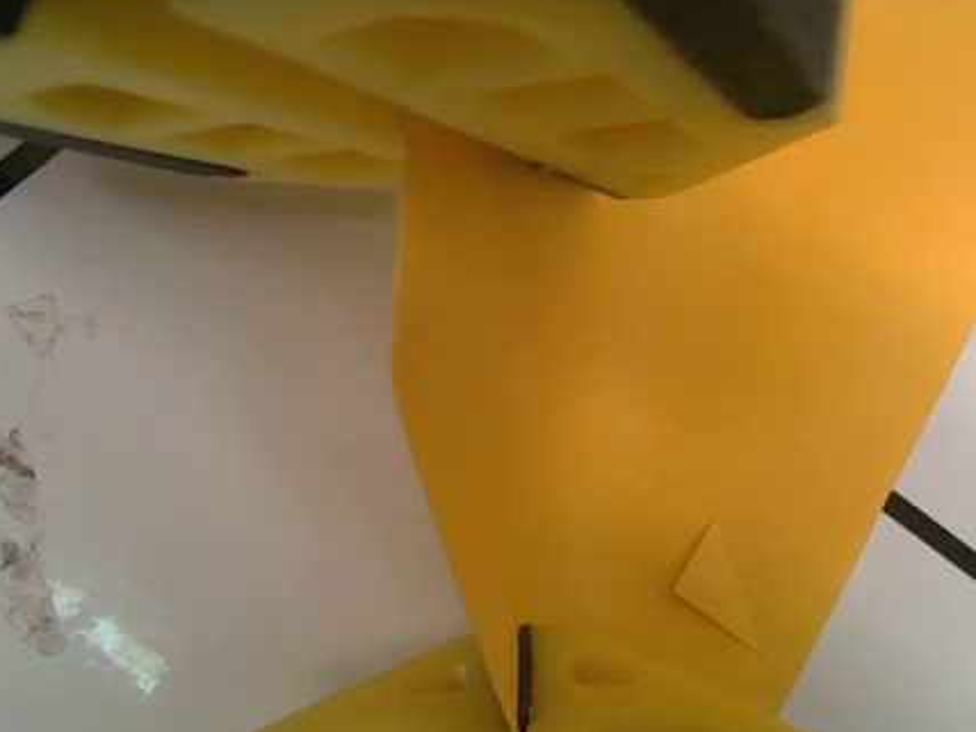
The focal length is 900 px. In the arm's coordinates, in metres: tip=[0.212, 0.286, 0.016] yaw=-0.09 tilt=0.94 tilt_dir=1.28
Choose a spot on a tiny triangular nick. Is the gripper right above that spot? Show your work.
Tiny triangular nick: pixel (714, 584)
Where the gripper would land: (499, 692)
Error right in the image ≈ 0.026 m
Error up in the image ≈ 0.012 m
Image right, in the arm's axes = (cos(yaw), sin(yaw)) = (cos(-0.09), sin(-0.09)) = (0.996, -0.090)
Image up, in the arm's axes = (-sin(yaw), cos(yaw)) = (0.090, 0.996)
Move = error right · image right + error up · image up = 0.026 · (0.996, -0.090) + 0.012 · (0.090, 0.996) = (0.027, 0.010) m
Goal = tip + move = (0.212, 0.286) + (0.027, 0.010) = (0.239, 0.296) m
Length of the move = √(0.027² + 0.010²) = 0.029 m
Lined up (within 0.02 m)? 0.029 ≥ 0.02, so no
